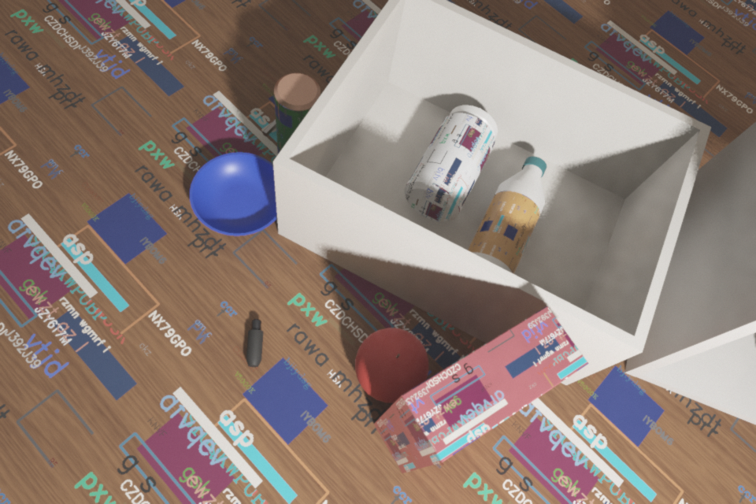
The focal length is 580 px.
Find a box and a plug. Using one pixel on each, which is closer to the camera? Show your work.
Box: pixel (479, 392), depth ≈ 48.5 cm
Plug: pixel (254, 344), depth ≈ 65.4 cm
Comparison: 48.5 < 65.4
Answer: box
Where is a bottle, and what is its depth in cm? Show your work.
Location: (511, 216)
Edge pixels: (492, 199), (537, 221)
Size in the image = sqrt((537 - 492)^2 + (221 - 199)^2) = 50 px
Real size ≈ 6.1 cm
Depth = focal length * real size / size in the image = 580 * 6.1 / 50 = 70.8 cm
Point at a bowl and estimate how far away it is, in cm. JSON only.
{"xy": [235, 194], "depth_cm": 74.0}
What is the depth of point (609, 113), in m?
0.704
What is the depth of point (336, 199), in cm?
57.9
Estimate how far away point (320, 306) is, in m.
0.700
